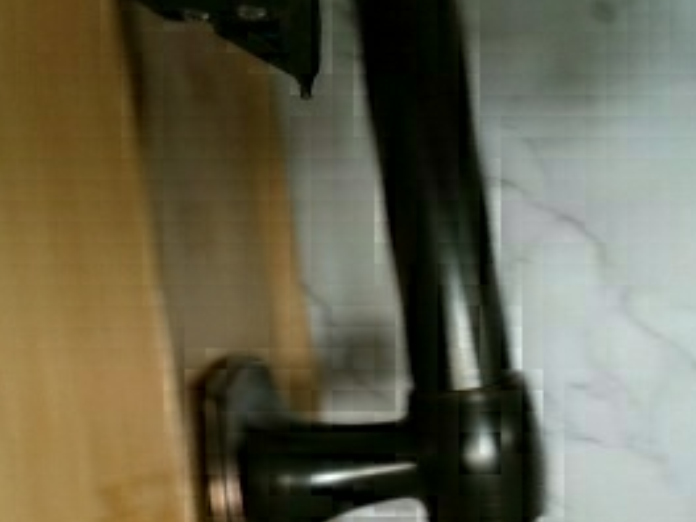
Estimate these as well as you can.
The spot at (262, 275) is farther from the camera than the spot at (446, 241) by 2 inches.
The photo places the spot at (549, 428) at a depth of 10 inches.
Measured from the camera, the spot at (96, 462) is 5 inches away.
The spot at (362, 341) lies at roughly 10 inches from the camera.
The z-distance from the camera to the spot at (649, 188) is 10 inches.
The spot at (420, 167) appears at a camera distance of 6 inches.
